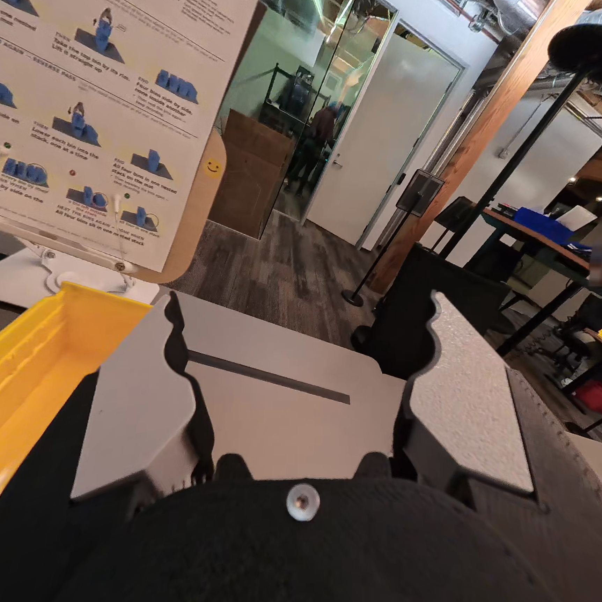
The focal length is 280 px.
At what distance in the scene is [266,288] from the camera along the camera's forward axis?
7.262 feet

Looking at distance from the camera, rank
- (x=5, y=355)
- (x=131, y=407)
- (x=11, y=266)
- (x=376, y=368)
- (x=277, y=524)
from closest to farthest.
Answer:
(x=277, y=524), (x=131, y=407), (x=5, y=355), (x=11, y=266), (x=376, y=368)

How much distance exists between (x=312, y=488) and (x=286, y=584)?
0.014 metres

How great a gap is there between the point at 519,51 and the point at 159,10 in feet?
9.957

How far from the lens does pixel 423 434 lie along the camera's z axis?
0.065m

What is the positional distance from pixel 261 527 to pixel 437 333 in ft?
0.255

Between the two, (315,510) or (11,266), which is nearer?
(315,510)

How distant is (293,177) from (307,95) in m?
1.083

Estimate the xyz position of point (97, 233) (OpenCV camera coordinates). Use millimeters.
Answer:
(-268, -89, 382)

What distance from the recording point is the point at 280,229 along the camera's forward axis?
349.2 cm

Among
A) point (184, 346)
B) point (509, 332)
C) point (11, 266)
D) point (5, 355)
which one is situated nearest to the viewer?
point (184, 346)

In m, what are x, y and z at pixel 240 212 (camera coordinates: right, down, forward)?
(-0.574, -0.845, 2.730)

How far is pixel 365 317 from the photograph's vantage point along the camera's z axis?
2561 millimetres

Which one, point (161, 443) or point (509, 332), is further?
point (509, 332)

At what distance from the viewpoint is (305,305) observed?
89.70 inches

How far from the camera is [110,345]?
38.6cm

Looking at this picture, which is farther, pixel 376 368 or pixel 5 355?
pixel 376 368

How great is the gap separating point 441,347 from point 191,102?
1.414 ft

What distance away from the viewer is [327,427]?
0.500m

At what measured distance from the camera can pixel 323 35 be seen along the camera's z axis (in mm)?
3672

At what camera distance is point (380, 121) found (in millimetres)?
3517

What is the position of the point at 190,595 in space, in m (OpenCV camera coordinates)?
(-0.016, 0.042, 0.040)

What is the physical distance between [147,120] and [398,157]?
403.9 cm
